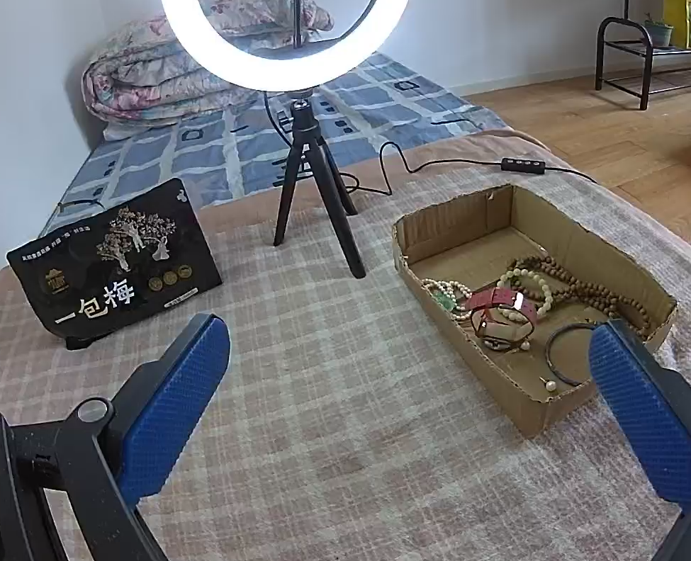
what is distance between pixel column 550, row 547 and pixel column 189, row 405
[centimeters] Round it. Approximately 27 centimetres.
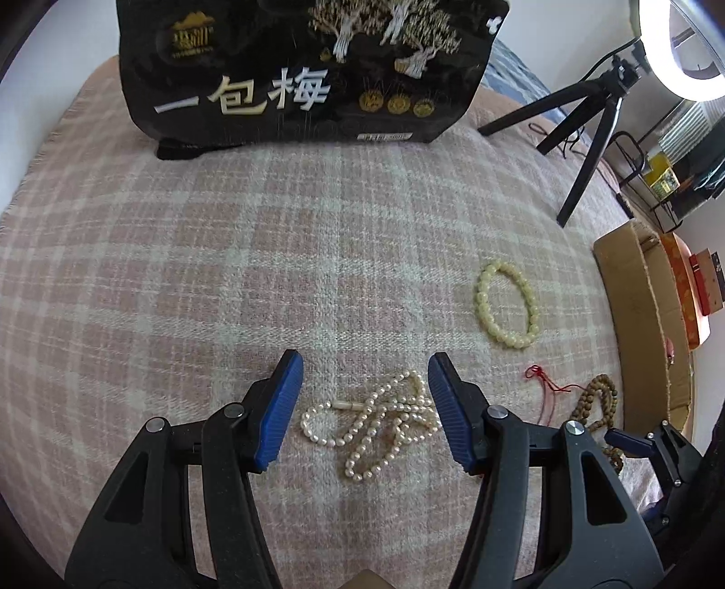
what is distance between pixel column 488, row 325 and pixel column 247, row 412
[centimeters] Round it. Approximately 14 centimetres.
